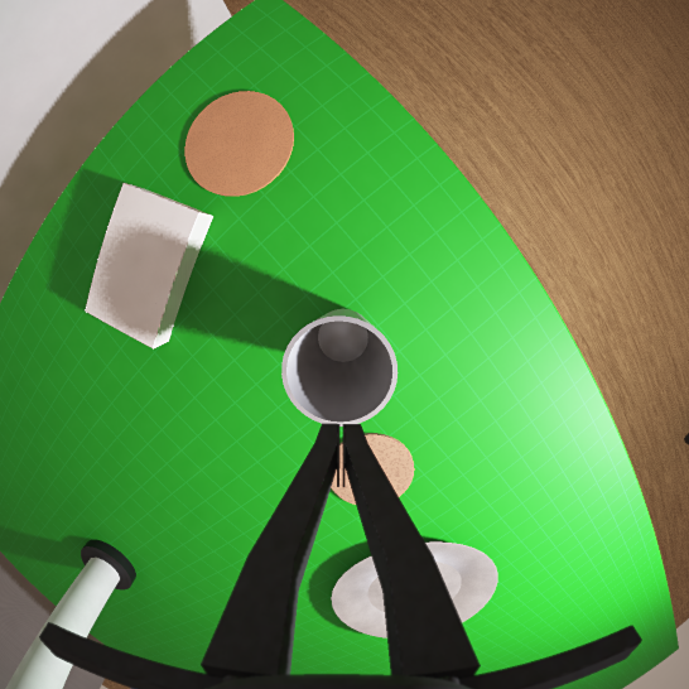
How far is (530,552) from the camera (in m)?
0.374

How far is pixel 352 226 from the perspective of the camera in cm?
28.9

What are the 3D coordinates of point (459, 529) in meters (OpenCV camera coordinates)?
(0.129, 0.207, 0.362)

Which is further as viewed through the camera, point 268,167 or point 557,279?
point 557,279

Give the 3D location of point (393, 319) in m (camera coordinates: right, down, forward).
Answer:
(0.041, -0.021, 0.307)

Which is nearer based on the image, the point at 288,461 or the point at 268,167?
the point at 268,167

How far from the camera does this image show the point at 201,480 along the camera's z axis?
35.2 cm

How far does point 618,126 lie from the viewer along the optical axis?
2.930 feet

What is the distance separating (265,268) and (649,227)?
4.652 feet

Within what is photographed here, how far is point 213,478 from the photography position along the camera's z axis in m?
0.351

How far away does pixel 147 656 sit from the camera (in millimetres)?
478

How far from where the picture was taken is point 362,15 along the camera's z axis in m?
0.844

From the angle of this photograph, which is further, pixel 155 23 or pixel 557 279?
pixel 557 279

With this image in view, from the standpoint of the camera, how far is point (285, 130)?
0.266m

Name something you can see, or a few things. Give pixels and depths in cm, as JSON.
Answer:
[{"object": "coaster", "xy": [239, 144], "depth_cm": 26.9}, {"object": "cup", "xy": [340, 369], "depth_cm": 29.8}, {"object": "box", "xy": [145, 264], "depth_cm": 26.8}, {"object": "plate", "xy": [456, 568], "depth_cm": 37.3}]

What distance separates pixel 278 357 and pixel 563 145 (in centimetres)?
119.0

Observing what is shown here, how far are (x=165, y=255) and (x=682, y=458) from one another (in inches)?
84.69

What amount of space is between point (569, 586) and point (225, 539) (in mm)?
500
